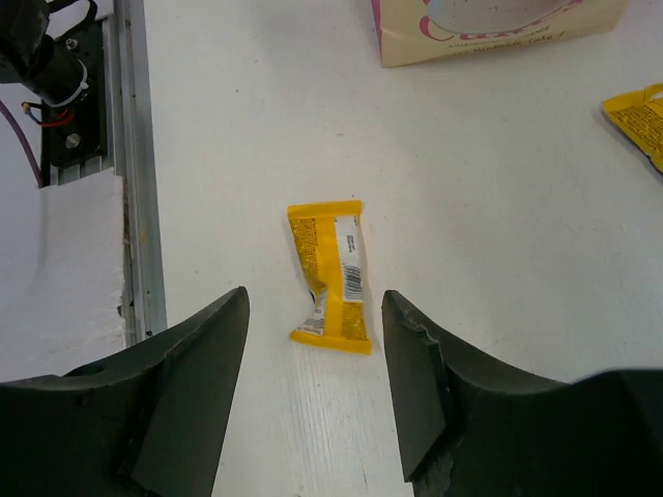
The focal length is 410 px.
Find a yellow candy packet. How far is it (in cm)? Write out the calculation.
Location: (332, 273)
Endpoints: (320, 203), (331, 348)
Size in the image = √((331 - 320)² + (348 - 203)²) = 145 px
True size ≈ 12.3 cm
Distance from the camera = focal length · true size / size in the image = 410 · 12.3 / 145 = 34.8 cm
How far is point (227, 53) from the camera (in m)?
0.46
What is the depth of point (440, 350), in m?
0.09
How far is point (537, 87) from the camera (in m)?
0.36
